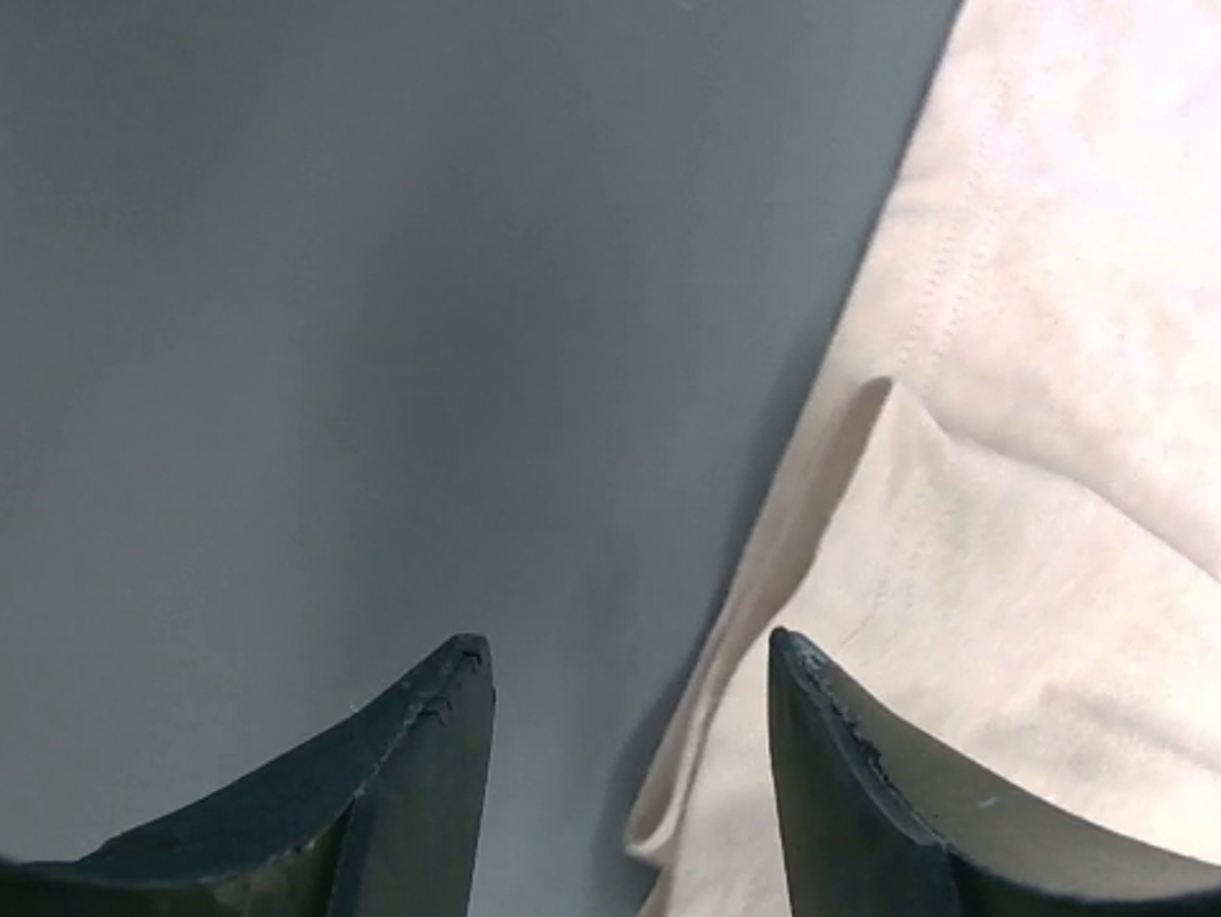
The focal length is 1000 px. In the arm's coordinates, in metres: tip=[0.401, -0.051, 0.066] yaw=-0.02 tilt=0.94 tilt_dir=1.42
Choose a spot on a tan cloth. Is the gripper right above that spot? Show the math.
Tan cloth: at (1112, 547)
Going straight down, the gripper lands at: (585, 642)
Error right in the image ≈ 0.109 m
Error up in the image ≈ 0.019 m
Image right, in the arm's axes = (cos(yaw), sin(yaw)) = (cos(-0.02), sin(-0.02)) = (1.000, -0.020)
Image up, in the arm's axes = (-sin(yaw), cos(yaw)) = (0.020, 1.000)
Move = error right × image right + error up × image up = 0.109 × (1.000, -0.020) + 0.019 × (0.020, 1.000) = (0.109, 0.017) m
New position = tip + move = (0.401, -0.051) + (0.109, 0.017) = (0.510, -0.034) m
Length of the move = √(0.109² + 0.017²) = 0.110 m
Lined up (within 0.02 m)? 0.110 ≥ 0.02, so no
